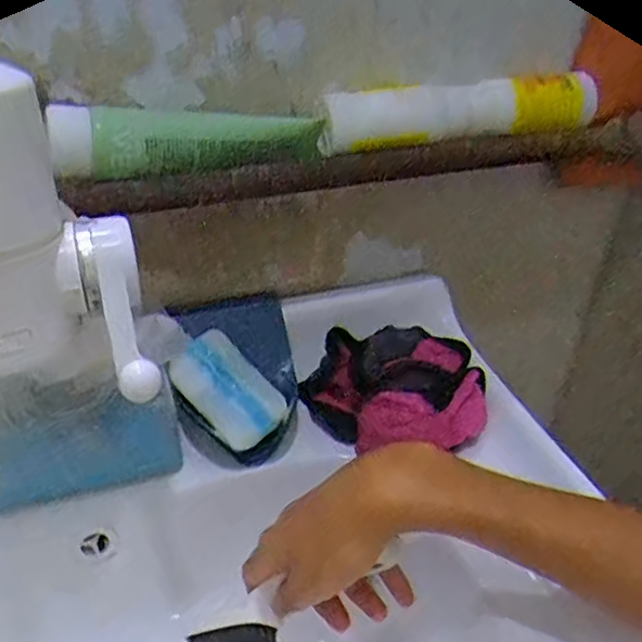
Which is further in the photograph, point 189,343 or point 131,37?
point 189,343

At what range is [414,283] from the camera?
54.3 cm

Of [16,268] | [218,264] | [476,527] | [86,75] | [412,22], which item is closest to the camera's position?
[16,268]

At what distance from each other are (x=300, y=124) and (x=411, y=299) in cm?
18.0

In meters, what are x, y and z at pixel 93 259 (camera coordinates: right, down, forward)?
(-0.103, -0.028, 0.301)

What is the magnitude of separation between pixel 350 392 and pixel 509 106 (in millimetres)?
224

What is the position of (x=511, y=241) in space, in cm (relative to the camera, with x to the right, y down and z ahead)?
(17.6, -7.4, 61.7)

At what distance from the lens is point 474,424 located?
18.55 inches

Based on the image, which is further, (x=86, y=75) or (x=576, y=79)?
(x=576, y=79)

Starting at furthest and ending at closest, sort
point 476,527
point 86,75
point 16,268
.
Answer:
point 86,75
point 476,527
point 16,268

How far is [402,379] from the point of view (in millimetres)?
466

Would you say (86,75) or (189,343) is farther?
(189,343)

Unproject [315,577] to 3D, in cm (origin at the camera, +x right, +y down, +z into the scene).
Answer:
(-0.3, 14.4, 37.4)

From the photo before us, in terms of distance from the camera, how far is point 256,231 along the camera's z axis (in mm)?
493

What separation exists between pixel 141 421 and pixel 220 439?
0.05 m

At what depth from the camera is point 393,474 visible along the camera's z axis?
13.84 inches

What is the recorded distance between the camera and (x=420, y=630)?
0.43 m

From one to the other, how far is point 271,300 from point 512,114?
222 mm

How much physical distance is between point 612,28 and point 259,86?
243 millimetres

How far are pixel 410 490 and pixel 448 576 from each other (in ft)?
0.33

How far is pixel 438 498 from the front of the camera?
1.117ft

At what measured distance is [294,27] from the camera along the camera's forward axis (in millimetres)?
423

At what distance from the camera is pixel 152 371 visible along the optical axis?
1.032 ft
